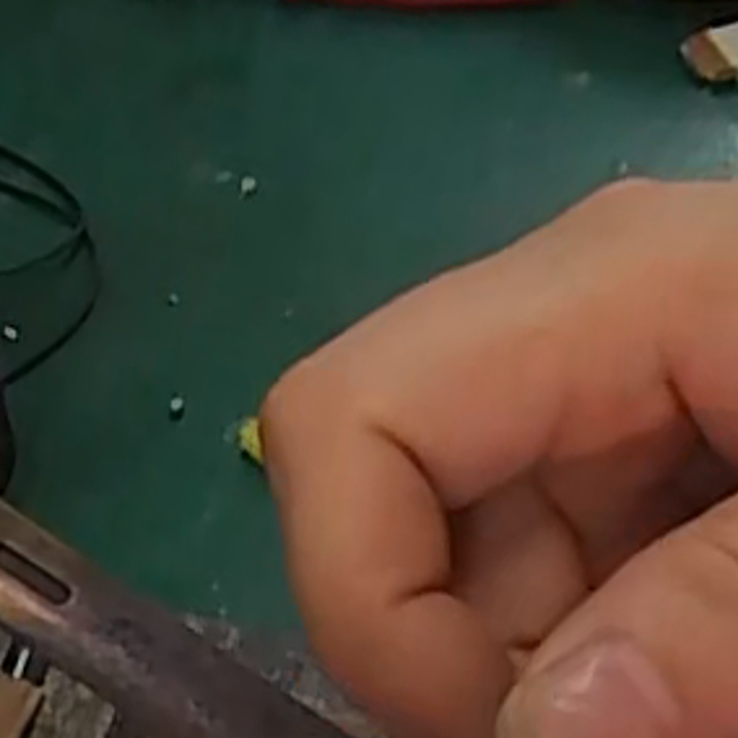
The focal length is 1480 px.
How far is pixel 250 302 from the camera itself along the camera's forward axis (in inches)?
12.40

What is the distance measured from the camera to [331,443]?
142mm

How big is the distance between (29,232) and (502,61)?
0.418ft

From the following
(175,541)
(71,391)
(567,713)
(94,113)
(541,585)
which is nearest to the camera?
(567,713)

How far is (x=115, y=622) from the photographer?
0.351ft

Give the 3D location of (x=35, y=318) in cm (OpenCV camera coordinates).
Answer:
(-6.9, -1.0, 30.4)

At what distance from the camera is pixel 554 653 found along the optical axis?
0.14 m

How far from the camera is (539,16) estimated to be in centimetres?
39.2

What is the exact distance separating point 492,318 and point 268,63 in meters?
0.24

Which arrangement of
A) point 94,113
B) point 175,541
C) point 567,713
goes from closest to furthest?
point 567,713, point 175,541, point 94,113

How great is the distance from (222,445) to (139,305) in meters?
0.04

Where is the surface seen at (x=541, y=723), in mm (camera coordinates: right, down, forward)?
(16, 33, 135)

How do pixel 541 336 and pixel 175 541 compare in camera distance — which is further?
pixel 175 541

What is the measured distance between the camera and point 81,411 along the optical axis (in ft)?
0.93

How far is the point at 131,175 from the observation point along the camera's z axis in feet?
1.12

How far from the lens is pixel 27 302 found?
0.998ft

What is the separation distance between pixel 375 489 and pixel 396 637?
0.047ft

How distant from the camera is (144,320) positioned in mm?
304

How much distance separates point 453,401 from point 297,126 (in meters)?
0.22

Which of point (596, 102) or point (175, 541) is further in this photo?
point (596, 102)

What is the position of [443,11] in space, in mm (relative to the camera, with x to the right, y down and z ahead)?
(19, -94, 398)

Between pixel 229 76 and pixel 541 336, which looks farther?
pixel 229 76

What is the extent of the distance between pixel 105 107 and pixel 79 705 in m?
0.18
